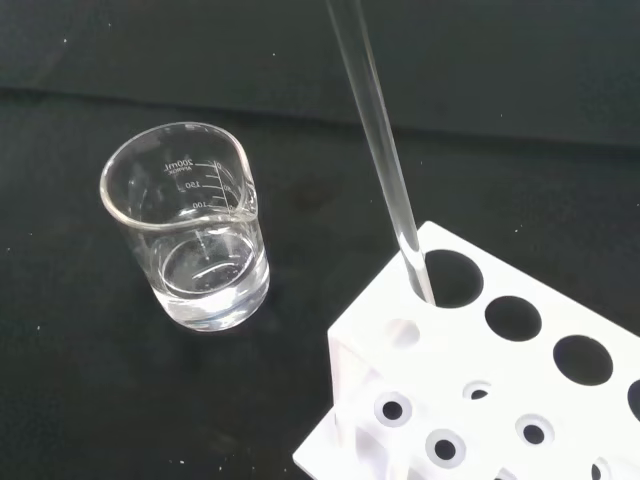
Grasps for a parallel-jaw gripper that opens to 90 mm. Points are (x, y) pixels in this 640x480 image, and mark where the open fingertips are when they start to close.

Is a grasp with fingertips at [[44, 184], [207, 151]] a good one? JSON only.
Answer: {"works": false, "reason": "slips"}

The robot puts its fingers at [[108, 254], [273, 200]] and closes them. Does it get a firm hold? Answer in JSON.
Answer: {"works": true}

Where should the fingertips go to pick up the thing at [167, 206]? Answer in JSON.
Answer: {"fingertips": [[97, 241], [273, 184]]}

